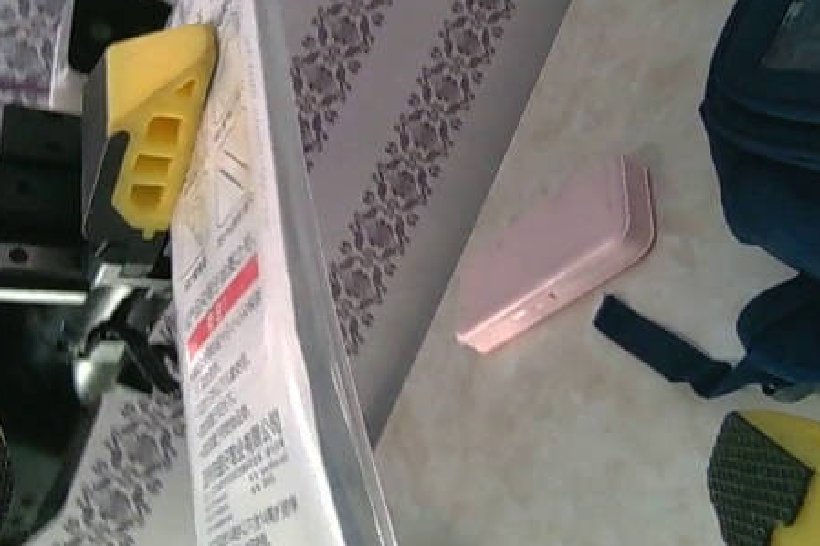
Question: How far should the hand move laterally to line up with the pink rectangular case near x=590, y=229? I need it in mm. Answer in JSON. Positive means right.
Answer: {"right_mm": 164}

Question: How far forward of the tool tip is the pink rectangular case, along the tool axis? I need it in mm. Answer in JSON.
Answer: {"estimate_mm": 368}

